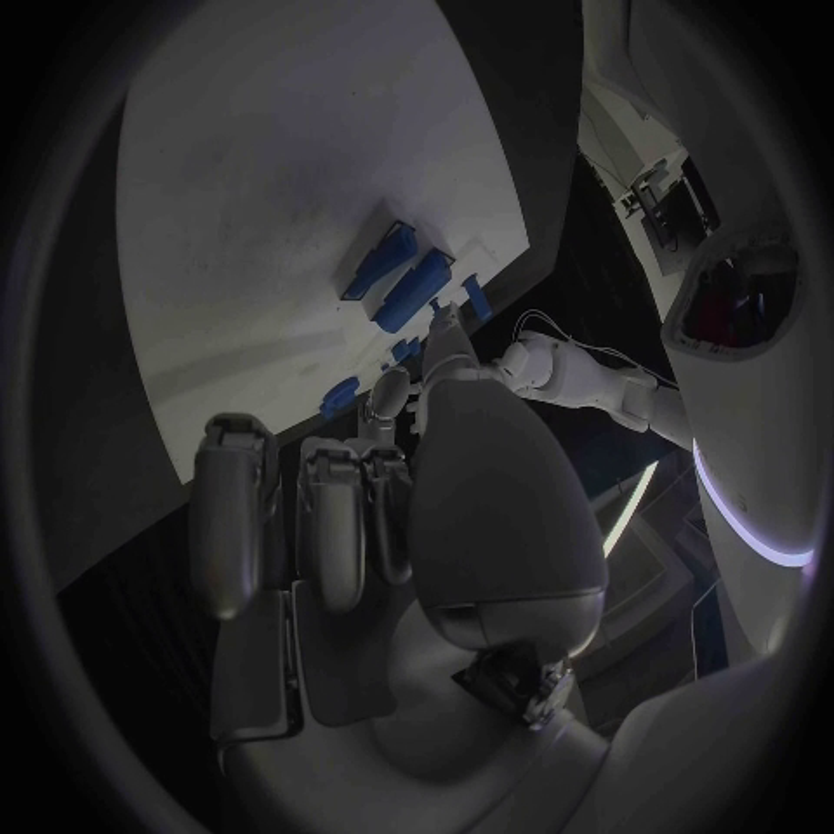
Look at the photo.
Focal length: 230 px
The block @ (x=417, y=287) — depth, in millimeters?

158 mm

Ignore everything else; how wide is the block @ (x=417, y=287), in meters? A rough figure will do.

0.02 m

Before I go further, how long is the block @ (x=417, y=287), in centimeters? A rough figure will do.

7 cm

